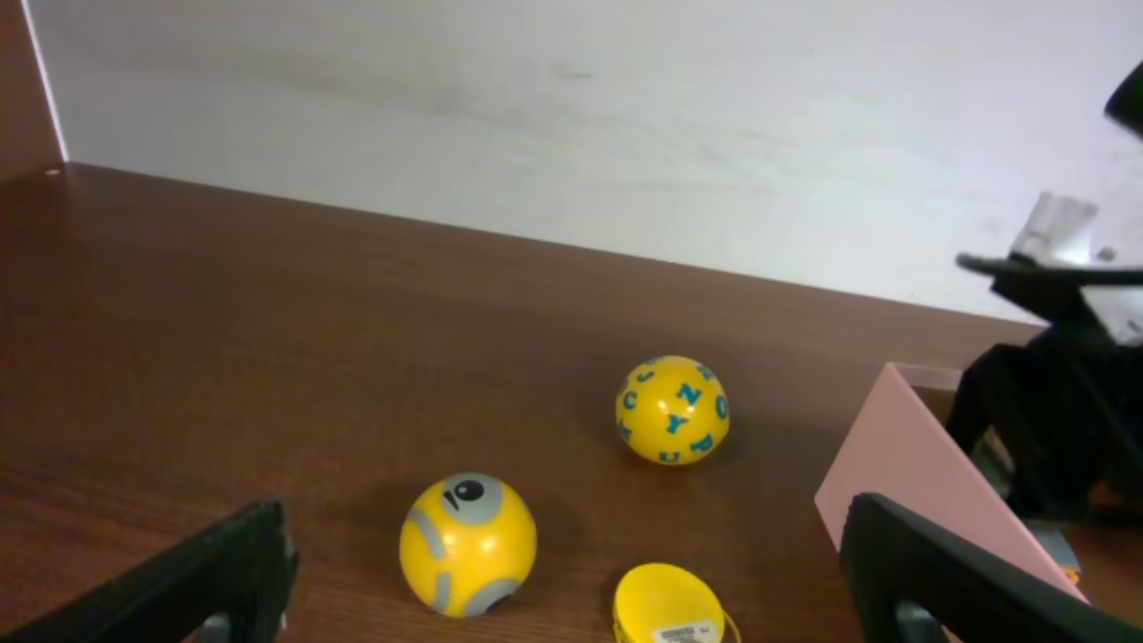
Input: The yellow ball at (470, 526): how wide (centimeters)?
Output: 5.6 cm
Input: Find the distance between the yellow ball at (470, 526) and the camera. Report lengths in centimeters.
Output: 22.7 cm
